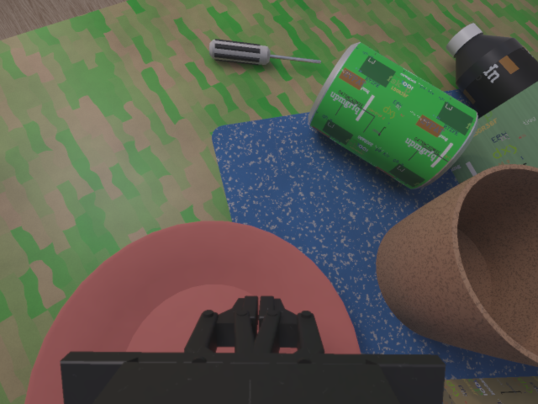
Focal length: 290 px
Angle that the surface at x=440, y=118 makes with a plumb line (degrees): 75
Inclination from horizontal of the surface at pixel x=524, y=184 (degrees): 88
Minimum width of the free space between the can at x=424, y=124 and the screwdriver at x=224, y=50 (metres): 0.03
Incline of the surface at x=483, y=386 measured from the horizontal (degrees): 49
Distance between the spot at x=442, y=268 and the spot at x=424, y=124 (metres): 0.10
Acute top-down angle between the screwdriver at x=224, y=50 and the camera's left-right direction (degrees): 0
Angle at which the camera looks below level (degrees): 69
